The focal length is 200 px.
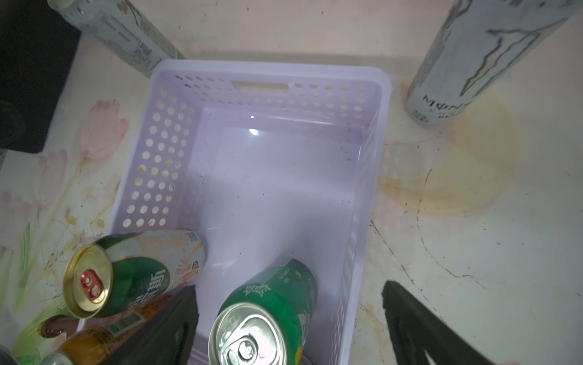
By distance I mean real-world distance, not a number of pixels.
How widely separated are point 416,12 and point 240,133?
0.876 ft

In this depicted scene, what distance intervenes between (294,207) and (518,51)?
21.2cm

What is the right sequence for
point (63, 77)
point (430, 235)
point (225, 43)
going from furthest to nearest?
point (63, 77) > point (225, 43) > point (430, 235)

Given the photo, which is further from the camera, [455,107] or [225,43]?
[225,43]

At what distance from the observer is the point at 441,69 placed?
0.523ft

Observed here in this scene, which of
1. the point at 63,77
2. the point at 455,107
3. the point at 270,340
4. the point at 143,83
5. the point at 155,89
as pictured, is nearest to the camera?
the point at 270,340

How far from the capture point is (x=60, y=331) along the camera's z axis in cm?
28.9

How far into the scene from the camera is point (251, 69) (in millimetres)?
203

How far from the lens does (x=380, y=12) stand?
0.267m

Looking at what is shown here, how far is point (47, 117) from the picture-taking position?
0.392m

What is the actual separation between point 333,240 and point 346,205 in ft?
0.133

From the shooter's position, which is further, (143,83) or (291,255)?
(143,83)

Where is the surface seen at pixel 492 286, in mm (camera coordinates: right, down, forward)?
(196, 97, 196)

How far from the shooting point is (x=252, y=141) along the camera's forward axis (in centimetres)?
28.2

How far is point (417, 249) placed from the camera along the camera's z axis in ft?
0.707

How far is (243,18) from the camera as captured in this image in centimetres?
32.2

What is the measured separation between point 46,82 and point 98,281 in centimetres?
44.1

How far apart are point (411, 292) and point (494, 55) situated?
199mm

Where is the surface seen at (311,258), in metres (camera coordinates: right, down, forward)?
(0.027, 0.087, 0.238)

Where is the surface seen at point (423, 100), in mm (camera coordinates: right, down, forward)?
(131, -71, 199)

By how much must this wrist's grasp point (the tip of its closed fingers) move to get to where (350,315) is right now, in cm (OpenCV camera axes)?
(4.5, 4.2, 5.4)

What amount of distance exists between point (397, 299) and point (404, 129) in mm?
204

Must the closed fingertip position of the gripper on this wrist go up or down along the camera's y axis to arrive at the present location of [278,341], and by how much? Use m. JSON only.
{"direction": "down", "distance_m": 0.044}

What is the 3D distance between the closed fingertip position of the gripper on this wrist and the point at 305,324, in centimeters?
7.8

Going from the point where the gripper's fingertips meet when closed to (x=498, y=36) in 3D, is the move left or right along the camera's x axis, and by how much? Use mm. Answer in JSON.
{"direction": "right", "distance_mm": 120}

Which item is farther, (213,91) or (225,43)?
(225,43)

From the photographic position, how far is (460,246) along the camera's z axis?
0.207 meters
